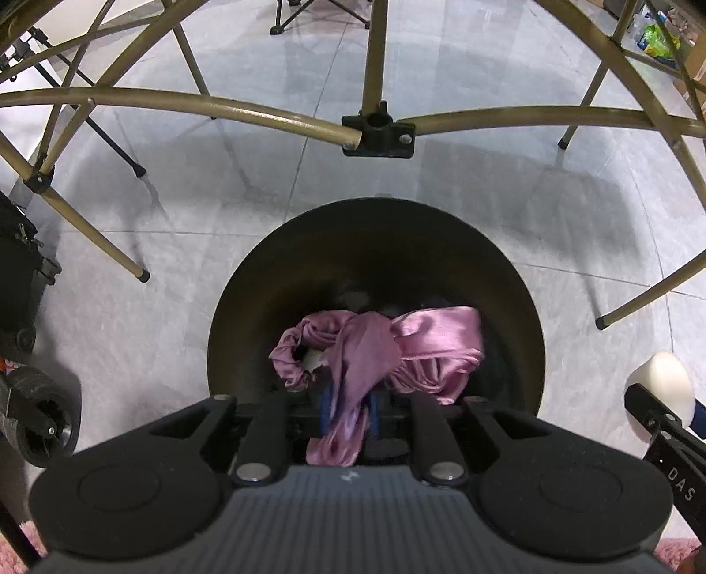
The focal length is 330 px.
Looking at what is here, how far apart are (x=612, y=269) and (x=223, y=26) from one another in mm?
1450

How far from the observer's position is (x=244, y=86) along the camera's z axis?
0.693 m

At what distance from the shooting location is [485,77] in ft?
2.231

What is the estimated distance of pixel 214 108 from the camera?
17.1 centimetres

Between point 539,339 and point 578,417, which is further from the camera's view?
point 578,417

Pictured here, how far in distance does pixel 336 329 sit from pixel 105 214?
2.370 ft

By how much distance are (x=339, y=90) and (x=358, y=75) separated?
8.1 cm

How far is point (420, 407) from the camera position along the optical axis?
3.53 inches

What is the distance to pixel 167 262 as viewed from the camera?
0.527m

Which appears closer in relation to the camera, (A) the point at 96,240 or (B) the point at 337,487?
(B) the point at 337,487

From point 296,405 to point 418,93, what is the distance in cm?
76.7

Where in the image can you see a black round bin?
[375, 247]

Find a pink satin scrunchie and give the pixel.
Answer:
(397,349)

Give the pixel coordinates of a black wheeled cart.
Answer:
(40, 424)

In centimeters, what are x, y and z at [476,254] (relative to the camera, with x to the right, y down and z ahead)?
(8.6, -2.8, 21.4)

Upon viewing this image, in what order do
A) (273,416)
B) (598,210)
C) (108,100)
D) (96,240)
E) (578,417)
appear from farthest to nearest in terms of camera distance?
1. (598,210)
2. (578,417)
3. (96,240)
4. (108,100)
5. (273,416)

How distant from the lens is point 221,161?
0.600m

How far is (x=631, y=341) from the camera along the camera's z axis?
0.440 meters

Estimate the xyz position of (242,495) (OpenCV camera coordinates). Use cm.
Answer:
(-2.0, 3.7, 5.0)

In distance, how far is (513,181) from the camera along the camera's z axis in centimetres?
55.6

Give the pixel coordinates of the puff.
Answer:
(662, 384)
